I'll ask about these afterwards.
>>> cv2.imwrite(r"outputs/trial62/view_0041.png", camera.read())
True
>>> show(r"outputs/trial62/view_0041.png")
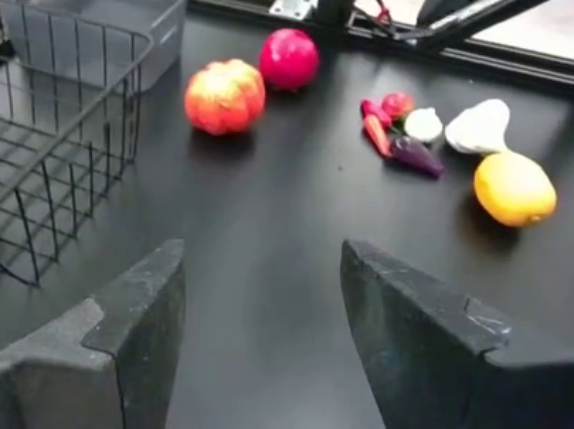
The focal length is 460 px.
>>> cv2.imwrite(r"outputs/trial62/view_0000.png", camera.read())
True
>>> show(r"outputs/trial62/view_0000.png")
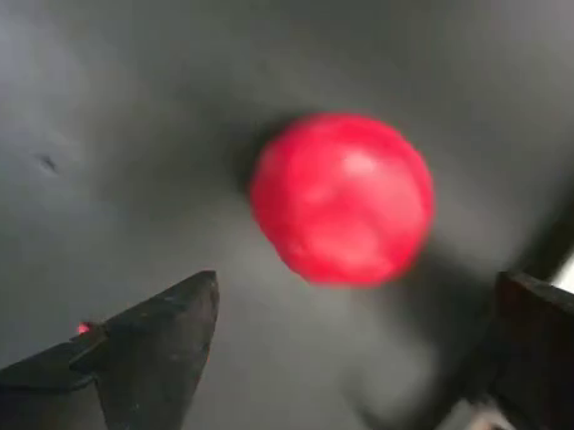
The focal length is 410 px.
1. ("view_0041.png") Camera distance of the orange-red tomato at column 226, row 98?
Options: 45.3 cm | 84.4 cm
45.3 cm
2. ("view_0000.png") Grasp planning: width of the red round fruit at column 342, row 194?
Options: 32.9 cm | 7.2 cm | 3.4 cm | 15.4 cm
7.2 cm
